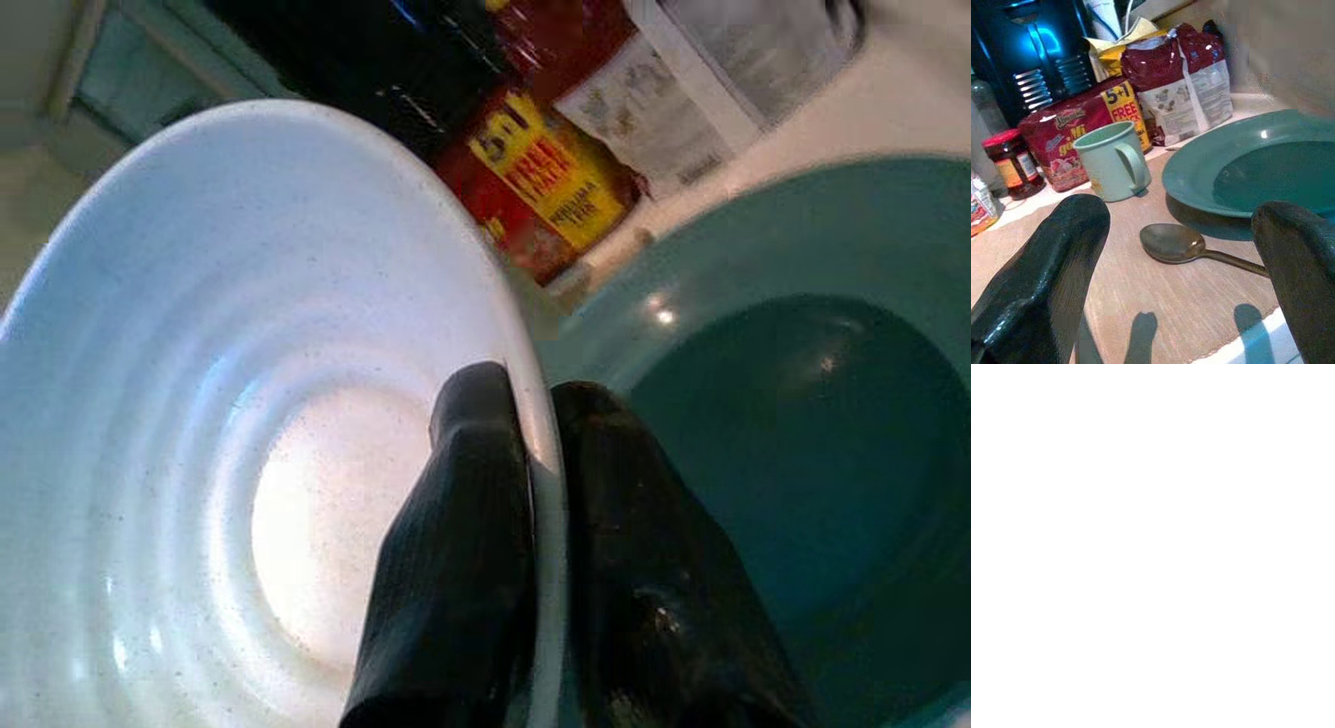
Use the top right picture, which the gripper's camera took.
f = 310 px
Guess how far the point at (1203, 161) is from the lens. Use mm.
348 mm.
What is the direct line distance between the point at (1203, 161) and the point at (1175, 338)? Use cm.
20.5 cm.
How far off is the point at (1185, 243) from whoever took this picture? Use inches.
10.0 in.
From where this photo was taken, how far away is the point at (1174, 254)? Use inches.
9.8 in.
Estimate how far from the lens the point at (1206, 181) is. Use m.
0.319 m.
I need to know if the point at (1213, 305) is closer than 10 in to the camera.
Yes.
